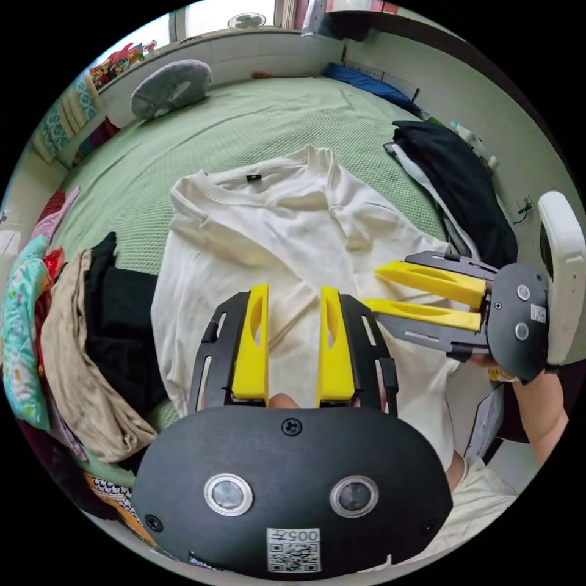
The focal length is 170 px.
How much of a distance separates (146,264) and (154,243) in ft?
0.133

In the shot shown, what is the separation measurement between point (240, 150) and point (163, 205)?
0.703 feet

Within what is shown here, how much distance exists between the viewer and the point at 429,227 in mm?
283

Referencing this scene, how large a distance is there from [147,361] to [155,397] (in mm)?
61

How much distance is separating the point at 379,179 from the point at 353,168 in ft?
0.200

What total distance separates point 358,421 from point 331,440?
1.1 centimetres

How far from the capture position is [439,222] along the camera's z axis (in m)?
0.292

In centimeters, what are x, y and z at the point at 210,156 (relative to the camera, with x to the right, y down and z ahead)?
(-20.4, -33.6, 29.6)

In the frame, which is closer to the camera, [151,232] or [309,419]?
[309,419]

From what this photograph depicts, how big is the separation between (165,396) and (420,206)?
2.033 feet

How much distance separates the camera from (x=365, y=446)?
4.1 centimetres

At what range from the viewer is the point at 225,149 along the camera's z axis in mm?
303

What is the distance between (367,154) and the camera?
0.324m

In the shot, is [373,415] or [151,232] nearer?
[373,415]

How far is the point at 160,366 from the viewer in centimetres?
19.9

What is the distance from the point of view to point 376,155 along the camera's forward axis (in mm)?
328

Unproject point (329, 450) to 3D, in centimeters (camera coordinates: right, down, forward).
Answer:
(1.0, 4.8, 4.1)

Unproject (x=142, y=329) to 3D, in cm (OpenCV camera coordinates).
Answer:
(-23.2, 4.7, 19.5)

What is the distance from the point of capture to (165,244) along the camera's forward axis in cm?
23.5

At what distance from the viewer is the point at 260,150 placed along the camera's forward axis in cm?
30.2
